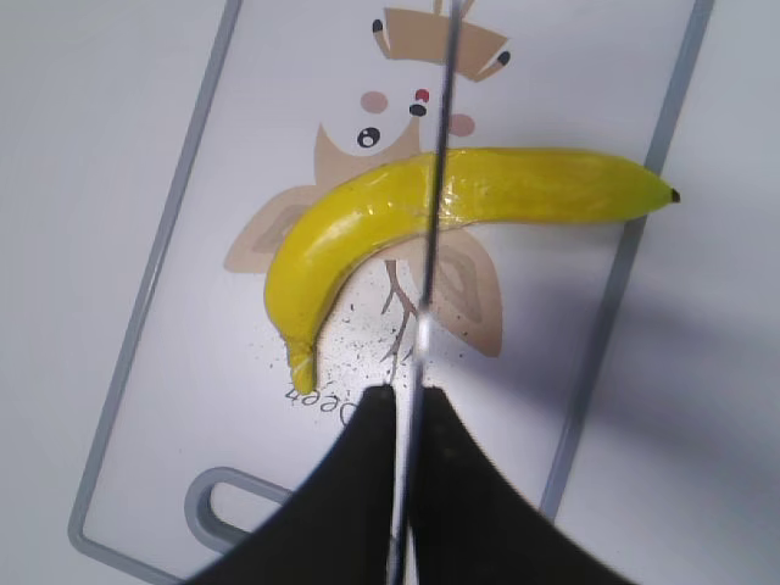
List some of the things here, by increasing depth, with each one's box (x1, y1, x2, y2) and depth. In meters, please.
1. yellow banana: [264, 149, 679, 394], 0.251 m
2. white cutting board: [84, 0, 693, 578], 0.297 m

